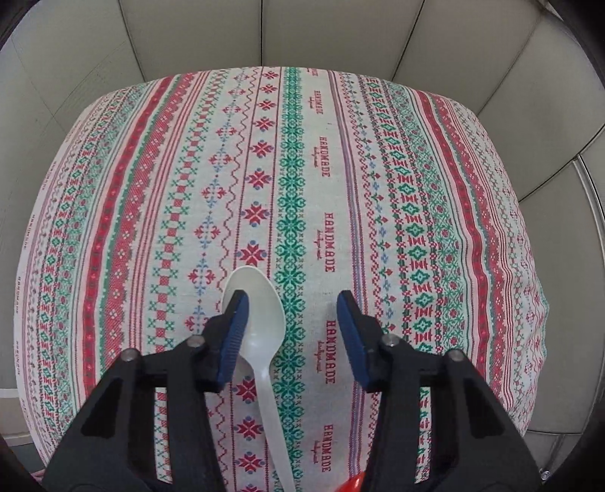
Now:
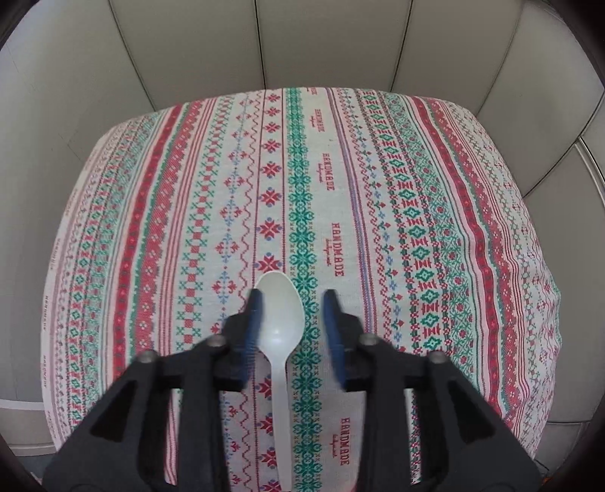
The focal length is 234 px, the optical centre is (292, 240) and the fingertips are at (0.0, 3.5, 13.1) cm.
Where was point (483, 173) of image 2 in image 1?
[483, 176]
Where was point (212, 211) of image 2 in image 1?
[194, 190]
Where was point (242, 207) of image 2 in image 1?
[227, 188]
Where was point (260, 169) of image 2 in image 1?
[250, 147]
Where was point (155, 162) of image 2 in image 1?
[137, 134]
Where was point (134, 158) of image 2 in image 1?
[116, 130]
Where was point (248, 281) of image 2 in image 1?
[229, 271]
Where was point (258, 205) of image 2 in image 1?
[245, 186]
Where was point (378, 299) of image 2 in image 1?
[370, 299]
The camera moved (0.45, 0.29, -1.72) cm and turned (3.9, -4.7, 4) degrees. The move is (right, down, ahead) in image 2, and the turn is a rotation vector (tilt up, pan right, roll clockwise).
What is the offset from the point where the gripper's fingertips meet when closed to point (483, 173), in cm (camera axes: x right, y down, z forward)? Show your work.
Match in image 1: (483, 176)
Lens distortion: noticeable, but triangulation still works here
Corrected for the turn = (483, 176) rotated by (-3.9, 4.7, -4) degrees = (508, 174)
Shift in x = 508 − 483 = 25 px
Pixels from centre = 508 − 292 = 216 px
Depth = (focal length × move right − pixels from centre × move ahead) / shift = (234 × 0.45 − 216 × (-1.72)) / 25 = (105.3 − (-371.52)) / 25 = 476.82 / 25 = 19.1 cm
Right of the camera ≈ 21.6 cm
Down from the camera ≈ -7.6 cm
Offset = (right, down, depth) − fingertips = (21.6, -7.6, 19.1) − (0.0, 3.5, 13.1) = (21.6, -11.1, 6.0) cm
Would closing now pinch that exact spot? no
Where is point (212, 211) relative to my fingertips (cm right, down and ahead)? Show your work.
Match in image 1: (194, 190)
Lens distortion: small
Corrected for the turn = (194, 190) rotated by (-3.9, 4.7, -4) degrees = (214, 214)
Shift in y = 214 − 211 = 3 px, too small to triangulate
Depth by eye ≈ 18.4 cm
Right of the camera ≈ -6.6 cm
Down from the camera ≈ -2.4 cm
Offset = (right, down, depth) − fingertips = (-6.6, -2.4, 18.4) − (0.0, 3.5, 13.1) = (-6.6, -5.9, 5.3) cm
Would closing now pinch that exact spot? no
